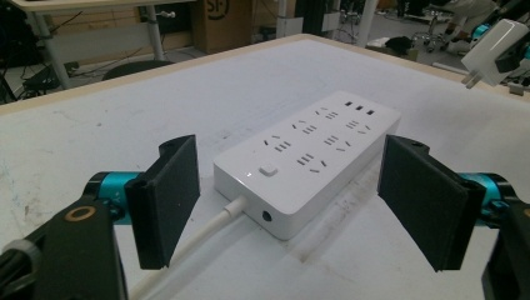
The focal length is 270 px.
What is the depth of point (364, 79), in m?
0.47
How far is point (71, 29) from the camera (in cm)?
182.4
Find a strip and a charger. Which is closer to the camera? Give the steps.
Strip: pixel (306, 160), depth: about 23.3 cm
Charger: pixel (494, 53), depth: about 26.5 cm
Comparison: 23.3 < 26.5
Closer to the camera: strip
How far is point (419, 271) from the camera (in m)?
0.19
